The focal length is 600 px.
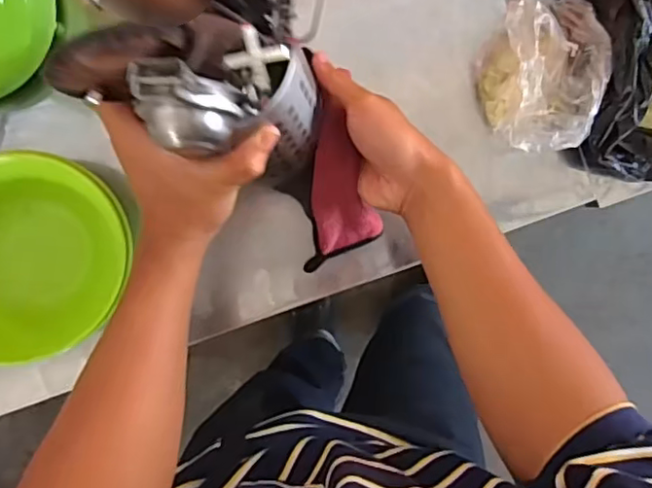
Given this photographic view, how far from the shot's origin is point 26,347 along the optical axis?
56.3 centimetres

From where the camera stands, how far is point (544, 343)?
400 millimetres

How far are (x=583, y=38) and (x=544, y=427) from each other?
352 millimetres

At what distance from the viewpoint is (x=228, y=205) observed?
44.8 cm

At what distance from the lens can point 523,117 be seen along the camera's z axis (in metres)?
0.541

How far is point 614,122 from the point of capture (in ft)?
1.722

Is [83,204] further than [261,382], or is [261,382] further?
[261,382]

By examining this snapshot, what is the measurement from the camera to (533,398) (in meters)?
0.399

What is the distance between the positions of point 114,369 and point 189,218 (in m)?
0.114

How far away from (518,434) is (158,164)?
0.306 m

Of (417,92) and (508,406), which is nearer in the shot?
(508,406)

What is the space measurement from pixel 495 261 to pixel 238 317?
31.8 centimetres

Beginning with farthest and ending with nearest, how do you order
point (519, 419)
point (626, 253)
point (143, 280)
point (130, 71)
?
point (626, 253) > point (143, 280) > point (519, 419) > point (130, 71)

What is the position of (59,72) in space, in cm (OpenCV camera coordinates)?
(-13.5, -8.9, 31.7)

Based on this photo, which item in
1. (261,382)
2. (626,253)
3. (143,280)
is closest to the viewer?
(143,280)

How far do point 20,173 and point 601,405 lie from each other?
0.493m

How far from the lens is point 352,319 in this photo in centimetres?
134.3

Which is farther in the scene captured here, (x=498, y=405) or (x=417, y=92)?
(x=417, y=92)

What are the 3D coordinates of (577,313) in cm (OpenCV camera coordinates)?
(59.5, 16.3, 136.9)

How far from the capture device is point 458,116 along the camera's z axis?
0.590 m

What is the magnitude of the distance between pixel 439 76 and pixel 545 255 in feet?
2.962

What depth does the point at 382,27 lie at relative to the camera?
22.87 inches

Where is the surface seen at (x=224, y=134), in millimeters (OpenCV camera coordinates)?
(-59, -66, 362)
